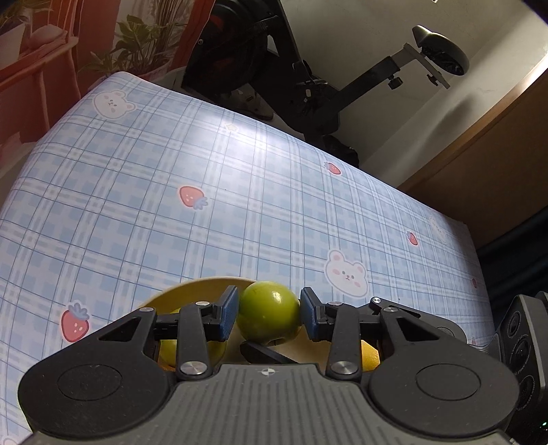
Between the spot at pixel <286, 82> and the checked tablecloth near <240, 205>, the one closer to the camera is the checked tablecloth near <240, 205>.
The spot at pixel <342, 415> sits 43 mm from the camera.
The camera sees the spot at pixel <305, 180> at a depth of 316 mm.
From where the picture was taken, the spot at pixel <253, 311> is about 143 mm away.
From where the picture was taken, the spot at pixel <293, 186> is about 302 mm away.
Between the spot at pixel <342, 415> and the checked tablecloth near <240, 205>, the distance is 225 mm.
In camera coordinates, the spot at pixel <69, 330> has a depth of 132 mm.
